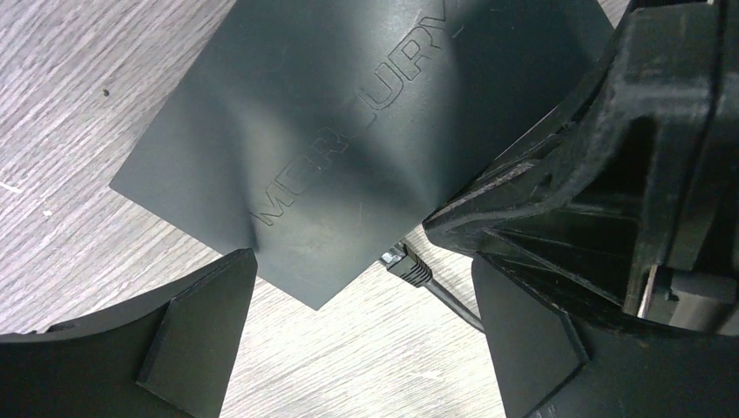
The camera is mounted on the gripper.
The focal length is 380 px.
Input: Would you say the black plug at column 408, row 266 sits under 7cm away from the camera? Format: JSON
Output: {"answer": false}
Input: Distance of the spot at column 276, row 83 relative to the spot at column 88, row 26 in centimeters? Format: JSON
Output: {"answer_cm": 7.4}
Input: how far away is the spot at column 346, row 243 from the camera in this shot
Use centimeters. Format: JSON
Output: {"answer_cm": 15.6}
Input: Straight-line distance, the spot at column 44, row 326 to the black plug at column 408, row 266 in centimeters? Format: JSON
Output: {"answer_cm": 20.1}
